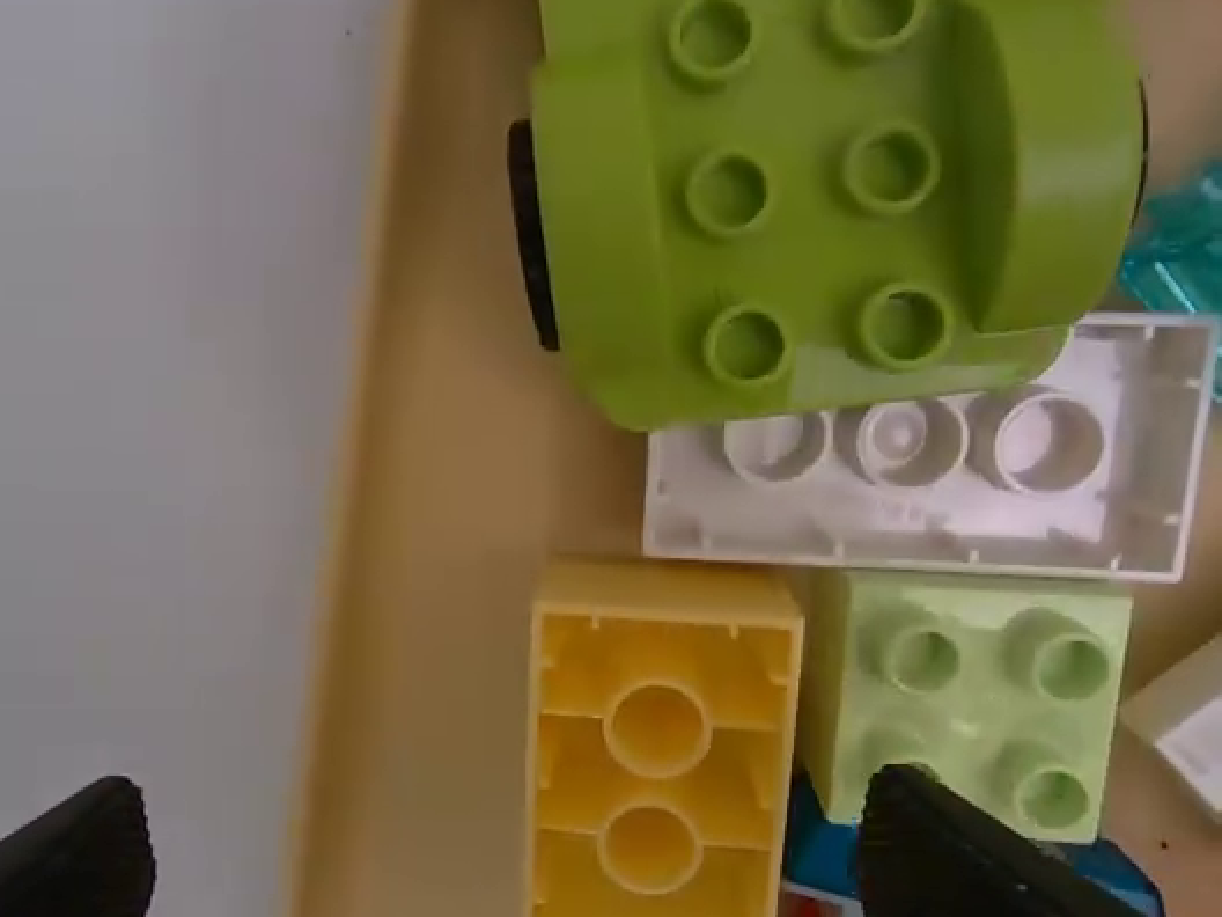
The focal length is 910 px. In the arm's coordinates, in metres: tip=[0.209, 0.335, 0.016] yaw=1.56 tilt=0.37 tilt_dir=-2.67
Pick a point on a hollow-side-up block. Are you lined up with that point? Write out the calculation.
Hollow-side-up block: at (656, 765)
Where the gripper would land: (538, 733)
Error right in the image ~ 0.015 m
Error up in the image ~ -0.004 m
Image right, in the arm's axes = (cos(yaw), sin(yaw)) = (cos(1.56), sin(1.56)) = (0.011, 1.000)
Image up, in the arm's axes = (-sin(yaw), cos(yaw)) = (-1.000, 0.011)
Move = error right * image right + error up * image up = 0.015 * (0.011, 1.000) + (-0.004) * (-1.000, 0.011) = (0.004, 0.015) m
Target = tip + move = (0.209, 0.335) + (0.004, 0.015) = (0.213, 0.350) m
Length of the move = sqrt(0.004**2 + 0.015**2) = 0.016 m
Lined up (within 0.02 m)? 0.016 < 0.02, so yes
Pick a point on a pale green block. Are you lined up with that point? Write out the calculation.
Pale green block: at (973, 705)
Where the gripper would land: (538, 733)
Error right in the image ~ 0.056 m
Error up in the image ~ 0.005 m
Image right, in the arm's axes = (cos(yaw), sin(yaw)) = (cos(1.56), sin(1.56)) = (0.011, 1.000)
Image up, in the arm's axes = (-sin(yaw), cos(yaw)) = (-1.000, 0.011)
Move = error right * image right + error up * image up = 0.056 * (0.011, 1.000) + 0.005 * (-1.000, 0.011) = (-0.004, 0.056) m
Target = tip + move = (0.209, 0.335) + (-0.004, 0.056) = (0.205, 0.391) m
Length of the move = sqrt((-0.004)**2 + 0.056**2) = 0.056 m
Lined up (within 0.02 m)? 0.056 >= 0.02, so no
